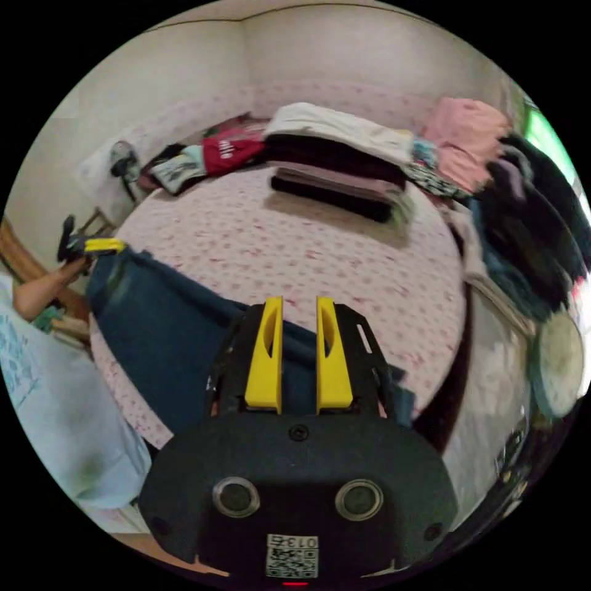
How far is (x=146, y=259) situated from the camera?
0.35 metres

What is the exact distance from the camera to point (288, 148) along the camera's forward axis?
316 mm

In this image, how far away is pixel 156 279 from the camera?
0.33 metres
